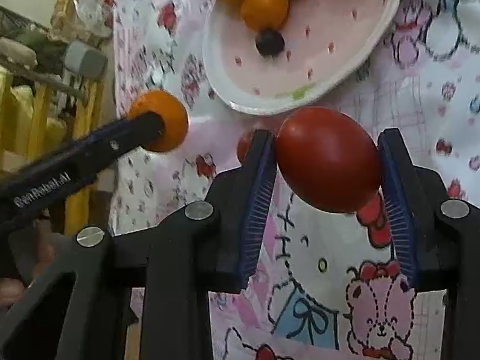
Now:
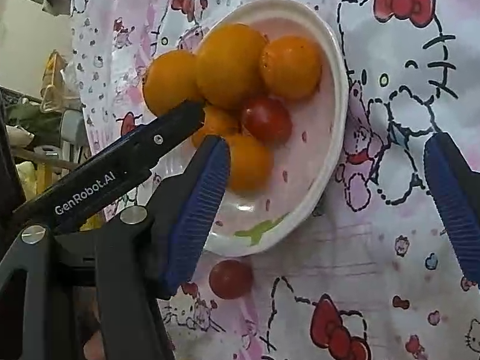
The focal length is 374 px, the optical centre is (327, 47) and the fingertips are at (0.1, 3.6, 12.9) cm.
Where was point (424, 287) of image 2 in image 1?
[467, 131]
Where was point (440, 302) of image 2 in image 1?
out of view
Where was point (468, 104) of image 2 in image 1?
out of view
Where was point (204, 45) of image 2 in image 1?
out of view
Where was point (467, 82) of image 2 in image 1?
out of view
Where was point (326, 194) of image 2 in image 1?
[373, 57]
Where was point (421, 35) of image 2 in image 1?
out of view
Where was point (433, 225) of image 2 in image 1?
[478, 72]
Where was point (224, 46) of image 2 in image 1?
out of view
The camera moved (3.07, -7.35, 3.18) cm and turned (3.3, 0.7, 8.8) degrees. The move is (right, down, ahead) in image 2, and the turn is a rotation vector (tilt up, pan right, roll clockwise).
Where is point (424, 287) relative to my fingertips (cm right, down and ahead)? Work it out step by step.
Match in image 1: (467, 131)
Lens distortion: too large to triangulate
Depth by eye ≈ 15.1 cm
Right of the camera ≈ 4.8 cm
Down from the camera ≈ 11.8 cm
From the fingertips = (right, down, depth) − fingertips = (4.8, 11.8, 15.1) − (0.1, 3.6, 12.9) = (4.7, 8.2, 2.2) cm
Would closing now pinch that exact spot? no
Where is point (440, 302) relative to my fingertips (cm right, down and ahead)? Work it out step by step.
Match in image 1: out of view, so can't triangulate
Depth by eye ≈ 14.4 cm
Right of the camera ≈ 5.5 cm
Down from the camera ≈ 12.4 cm
From the fingertips = (right, down, depth) − fingertips = (5.5, 12.4, 14.4) − (0.1, 3.6, 12.9) = (5.4, 8.8, 1.5) cm
Would closing now pinch that exact spot? no
